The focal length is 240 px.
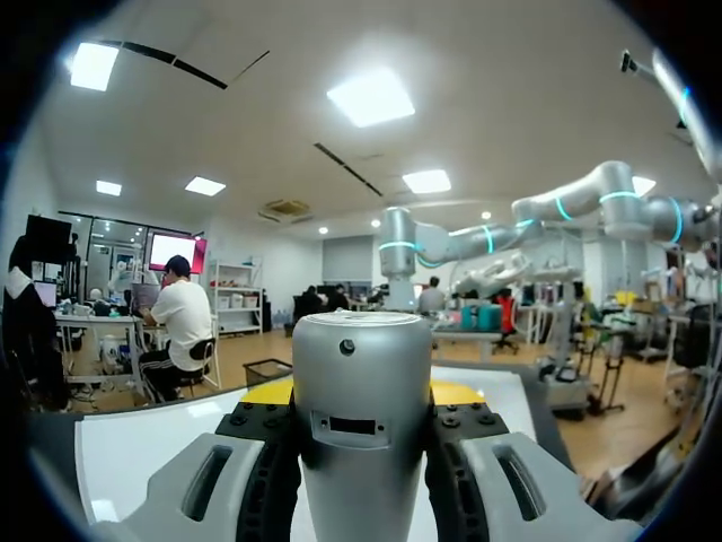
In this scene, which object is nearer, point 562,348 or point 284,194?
point 562,348

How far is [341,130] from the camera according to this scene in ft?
6.999

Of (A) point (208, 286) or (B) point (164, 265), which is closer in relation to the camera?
(B) point (164, 265)

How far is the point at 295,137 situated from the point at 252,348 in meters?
3.195

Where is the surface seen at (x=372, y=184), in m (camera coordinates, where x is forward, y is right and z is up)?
(3.456, 0.089, 1.448)

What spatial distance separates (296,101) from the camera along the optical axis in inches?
64.22

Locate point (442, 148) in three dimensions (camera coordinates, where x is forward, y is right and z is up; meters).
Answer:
(2.375, 0.877, 1.516)

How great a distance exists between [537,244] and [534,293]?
454.9cm

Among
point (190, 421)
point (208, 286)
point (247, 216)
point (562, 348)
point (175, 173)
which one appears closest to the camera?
point (190, 421)

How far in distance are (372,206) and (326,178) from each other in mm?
1284

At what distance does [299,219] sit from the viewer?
495.9 centimetres

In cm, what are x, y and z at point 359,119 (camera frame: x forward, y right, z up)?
(187.5, -7.2, 149.9)

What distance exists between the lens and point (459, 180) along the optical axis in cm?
309.4

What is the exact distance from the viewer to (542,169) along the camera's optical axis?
2.336 metres

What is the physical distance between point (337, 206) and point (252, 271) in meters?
2.495

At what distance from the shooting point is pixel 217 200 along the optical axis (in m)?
3.623

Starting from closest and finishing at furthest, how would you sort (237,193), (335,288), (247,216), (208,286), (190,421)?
(190,421)
(237,193)
(208,286)
(247,216)
(335,288)

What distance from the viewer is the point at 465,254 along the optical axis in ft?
2.237

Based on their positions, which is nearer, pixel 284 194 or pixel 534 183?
pixel 534 183

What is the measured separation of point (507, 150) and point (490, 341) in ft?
7.311

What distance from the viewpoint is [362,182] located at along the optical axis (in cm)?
333.5

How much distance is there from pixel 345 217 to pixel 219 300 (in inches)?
123.40

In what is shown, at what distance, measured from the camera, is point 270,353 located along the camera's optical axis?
10.965 ft
